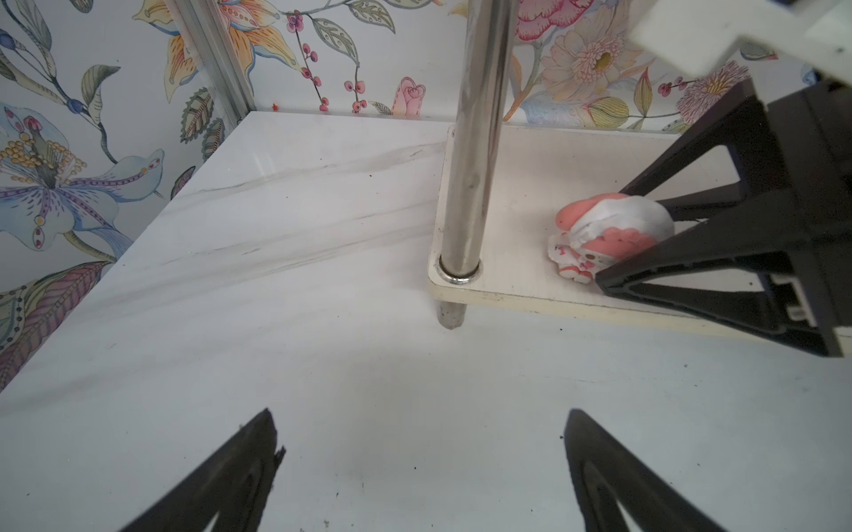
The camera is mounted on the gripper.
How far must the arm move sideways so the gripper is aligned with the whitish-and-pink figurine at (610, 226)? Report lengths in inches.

right 3.9 in

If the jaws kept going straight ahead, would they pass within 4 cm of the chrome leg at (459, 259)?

yep

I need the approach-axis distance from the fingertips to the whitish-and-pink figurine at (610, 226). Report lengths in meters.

around 0.085 m

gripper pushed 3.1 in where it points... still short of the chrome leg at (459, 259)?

yep

